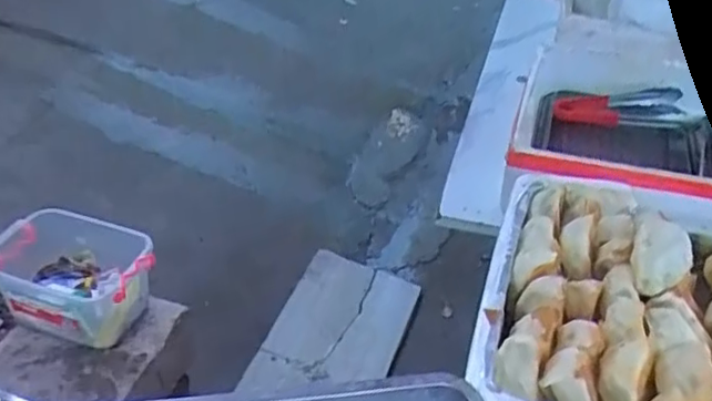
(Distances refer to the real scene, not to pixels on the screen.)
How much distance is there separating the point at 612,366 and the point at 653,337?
0.062 meters

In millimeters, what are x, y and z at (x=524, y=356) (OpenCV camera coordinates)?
(167, 155, 685)

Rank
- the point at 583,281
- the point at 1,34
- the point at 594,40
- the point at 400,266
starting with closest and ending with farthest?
the point at 583,281 < the point at 594,40 < the point at 400,266 < the point at 1,34

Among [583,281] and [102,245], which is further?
[102,245]

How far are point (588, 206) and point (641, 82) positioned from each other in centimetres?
36.3

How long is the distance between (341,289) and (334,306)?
0.171ft

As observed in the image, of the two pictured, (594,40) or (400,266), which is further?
(400,266)

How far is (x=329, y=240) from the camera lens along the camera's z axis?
1.891 meters

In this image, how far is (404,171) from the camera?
83.85 inches

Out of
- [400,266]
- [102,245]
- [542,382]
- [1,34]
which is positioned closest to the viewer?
[542,382]

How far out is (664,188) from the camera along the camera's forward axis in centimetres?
92.4

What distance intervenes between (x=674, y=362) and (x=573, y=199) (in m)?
0.253

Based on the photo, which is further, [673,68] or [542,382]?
[673,68]

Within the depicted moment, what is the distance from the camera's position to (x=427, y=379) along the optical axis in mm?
650

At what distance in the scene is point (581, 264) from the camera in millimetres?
784

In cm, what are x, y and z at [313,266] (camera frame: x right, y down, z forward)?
(-11.1, 17.2, 179.4)

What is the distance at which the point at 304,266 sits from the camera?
71.73 inches

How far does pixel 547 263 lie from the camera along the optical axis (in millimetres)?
768

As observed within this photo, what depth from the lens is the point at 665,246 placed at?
2.411 feet

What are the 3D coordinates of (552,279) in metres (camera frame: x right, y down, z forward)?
(0.214, 0.086, 0.747)

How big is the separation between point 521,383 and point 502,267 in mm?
148

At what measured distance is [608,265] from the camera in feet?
2.588

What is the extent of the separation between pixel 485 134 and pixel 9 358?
98.0cm
